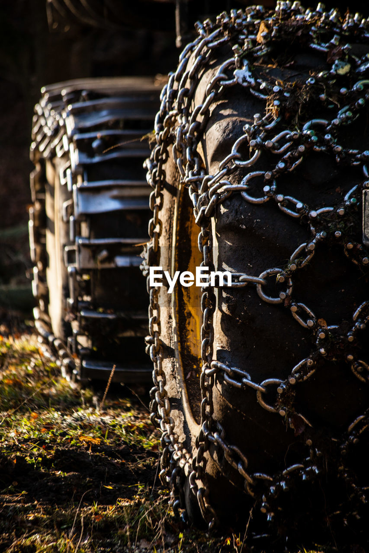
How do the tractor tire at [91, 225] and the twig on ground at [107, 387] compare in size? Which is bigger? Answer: Between the tractor tire at [91, 225] and the twig on ground at [107, 387], the physically larger object is the tractor tire.
